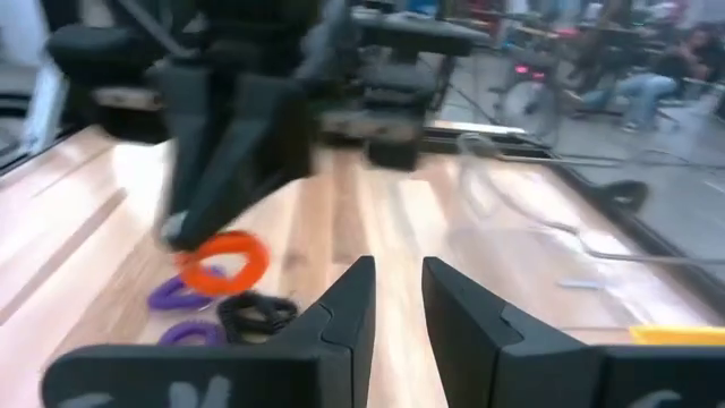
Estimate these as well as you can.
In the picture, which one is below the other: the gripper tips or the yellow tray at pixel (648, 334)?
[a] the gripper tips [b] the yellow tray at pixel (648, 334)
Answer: [b]
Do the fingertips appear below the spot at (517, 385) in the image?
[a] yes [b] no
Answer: [b]
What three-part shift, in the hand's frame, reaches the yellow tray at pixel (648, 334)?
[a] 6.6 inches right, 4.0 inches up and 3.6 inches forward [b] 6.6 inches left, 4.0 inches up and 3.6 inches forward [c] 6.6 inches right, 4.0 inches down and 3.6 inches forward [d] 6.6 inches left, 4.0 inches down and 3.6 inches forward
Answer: [c]
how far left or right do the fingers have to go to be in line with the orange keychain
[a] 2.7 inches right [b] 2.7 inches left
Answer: [b]
